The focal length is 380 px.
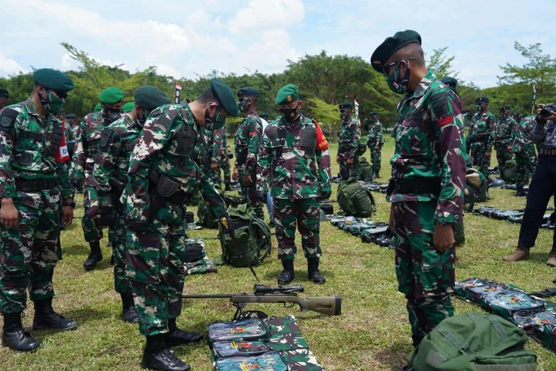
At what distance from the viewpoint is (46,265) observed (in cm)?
397

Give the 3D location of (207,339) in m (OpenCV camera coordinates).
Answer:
(-0.69, 1.50, 3.71)

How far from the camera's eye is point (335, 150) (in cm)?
3215

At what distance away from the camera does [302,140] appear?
5.18m

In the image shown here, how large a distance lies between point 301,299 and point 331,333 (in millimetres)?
437

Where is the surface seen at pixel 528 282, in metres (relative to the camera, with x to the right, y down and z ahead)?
(3.24, 1.25, 4.97)

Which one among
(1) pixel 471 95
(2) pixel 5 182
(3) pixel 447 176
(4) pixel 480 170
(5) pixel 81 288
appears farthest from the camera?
(1) pixel 471 95

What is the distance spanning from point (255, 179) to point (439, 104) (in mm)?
4330

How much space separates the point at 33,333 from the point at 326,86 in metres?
43.4

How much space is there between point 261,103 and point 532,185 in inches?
1829

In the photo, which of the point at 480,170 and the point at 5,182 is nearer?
the point at 5,182

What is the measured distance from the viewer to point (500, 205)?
9.83 meters

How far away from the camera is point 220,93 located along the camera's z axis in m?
3.25

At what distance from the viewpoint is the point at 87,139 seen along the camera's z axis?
18.1 feet

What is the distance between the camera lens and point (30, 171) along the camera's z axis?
3.70m

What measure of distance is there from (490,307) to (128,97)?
123 ft

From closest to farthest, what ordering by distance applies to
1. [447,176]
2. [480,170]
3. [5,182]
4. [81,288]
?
[447,176], [5,182], [81,288], [480,170]

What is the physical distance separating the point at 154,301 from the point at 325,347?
1.63 m

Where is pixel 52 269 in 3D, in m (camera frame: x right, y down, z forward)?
(-2.40, 0.89, 4.04)

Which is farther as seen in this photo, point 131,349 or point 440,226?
point 131,349

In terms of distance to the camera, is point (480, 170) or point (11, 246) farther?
point (480, 170)

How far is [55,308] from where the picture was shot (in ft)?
15.0

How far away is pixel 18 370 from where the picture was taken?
10.7ft
